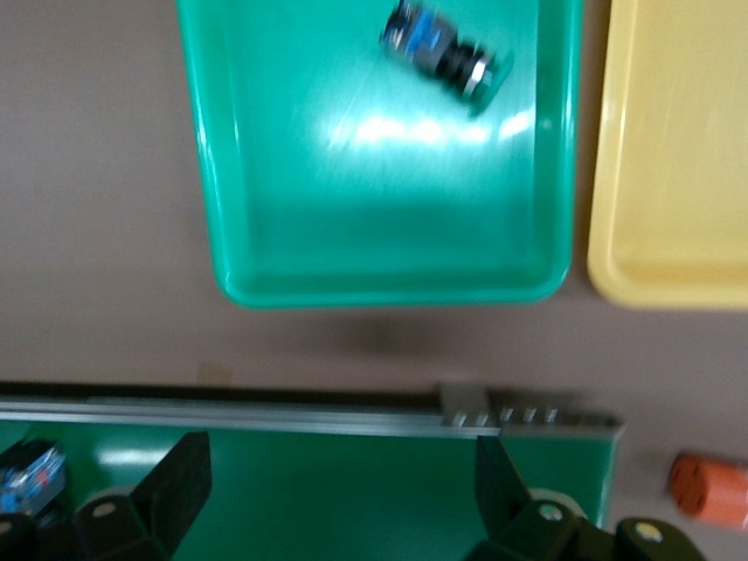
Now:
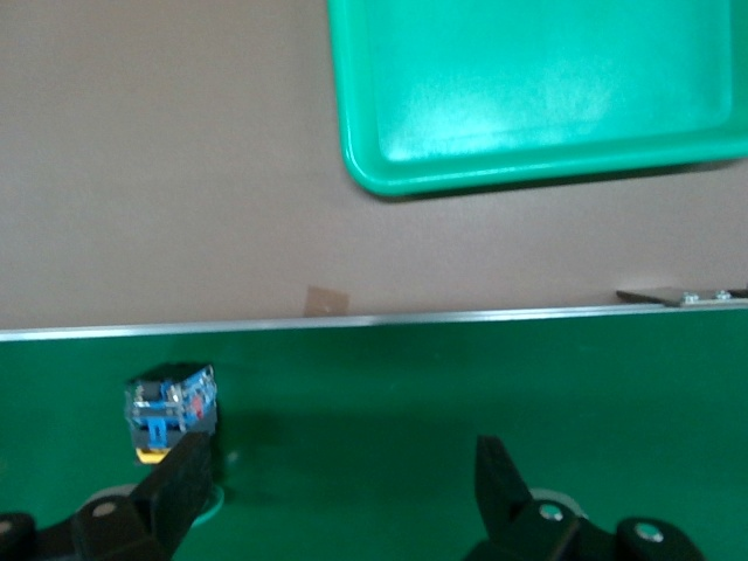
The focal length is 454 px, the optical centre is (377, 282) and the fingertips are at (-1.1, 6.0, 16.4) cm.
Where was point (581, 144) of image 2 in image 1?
[412, 273]
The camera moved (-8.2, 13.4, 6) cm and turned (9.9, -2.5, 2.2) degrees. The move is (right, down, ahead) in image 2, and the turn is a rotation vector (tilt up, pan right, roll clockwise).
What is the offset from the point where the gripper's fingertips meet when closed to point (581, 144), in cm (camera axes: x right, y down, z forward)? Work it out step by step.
In image 1: (412, 273)
Lens distortion: small
Corrected for the turn = (412, 273) rotated by (-9.9, 2.5, -2.2) degrees = (434, 350)
Disparity in y = 350 - 144 = 206 px
Pixels from centre = 350 - 282 = 68 px
Depth = (focal length × move down - pixels from centre × move ahead) / disparity = (454 × 13.4 - 68 × 6) / 206 = (6083.6 - 408) / 206 = 5675.6 / 206 = 27.6 cm
Right of the camera ≈ 12.5 cm
Down from the camera ≈ -8.5 cm
From the fingertips = (right, down, depth) - fingertips = (12.5, -8.5, 27.6) - (-1.1, 6.0, 16.4) = (13.6, -14.5, 11.2) cm
Between the fingers? no
